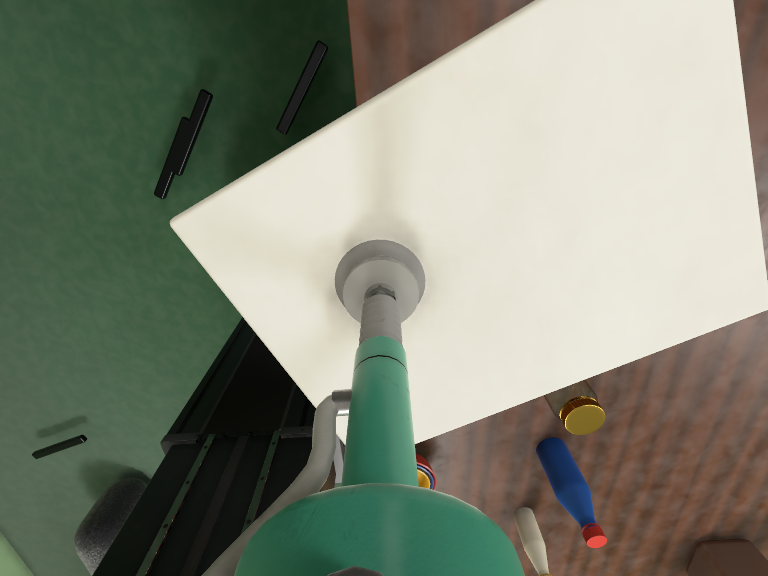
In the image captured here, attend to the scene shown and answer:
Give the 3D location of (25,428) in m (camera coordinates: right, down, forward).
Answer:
(-1.633, 0.640, 1.781)

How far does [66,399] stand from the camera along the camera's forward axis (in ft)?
5.62

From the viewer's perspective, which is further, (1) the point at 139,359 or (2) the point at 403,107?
(1) the point at 139,359

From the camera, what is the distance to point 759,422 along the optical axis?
0.77m

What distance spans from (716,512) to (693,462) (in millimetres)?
192

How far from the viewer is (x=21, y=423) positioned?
5.802 ft

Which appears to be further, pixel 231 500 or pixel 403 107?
pixel 231 500

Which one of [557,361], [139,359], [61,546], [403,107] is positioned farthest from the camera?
[61,546]

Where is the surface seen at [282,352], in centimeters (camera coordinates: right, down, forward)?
(-5.4, 3.4, 20.9)

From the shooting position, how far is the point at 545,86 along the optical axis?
0.15 meters

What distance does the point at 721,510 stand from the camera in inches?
34.87

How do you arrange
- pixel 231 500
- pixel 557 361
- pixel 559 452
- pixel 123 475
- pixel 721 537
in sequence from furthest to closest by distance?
1. pixel 123 475
2. pixel 721 537
3. pixel 559 452
4. pixel 231 500
5. pixel 557 361

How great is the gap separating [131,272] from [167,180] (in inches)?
17.96

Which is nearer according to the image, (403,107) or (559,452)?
(403,107)

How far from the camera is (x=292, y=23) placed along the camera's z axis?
113.1 centimetres

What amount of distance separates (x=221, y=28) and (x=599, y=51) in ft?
4.30

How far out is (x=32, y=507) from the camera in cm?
201.0

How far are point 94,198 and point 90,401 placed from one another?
0.94 meters

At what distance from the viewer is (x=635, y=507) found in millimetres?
879

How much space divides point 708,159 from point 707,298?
0.07 m

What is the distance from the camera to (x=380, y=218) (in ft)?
0.58

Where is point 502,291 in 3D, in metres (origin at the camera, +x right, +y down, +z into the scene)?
(0.058, 0.002, 0.193)

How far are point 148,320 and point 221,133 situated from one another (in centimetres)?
80.1
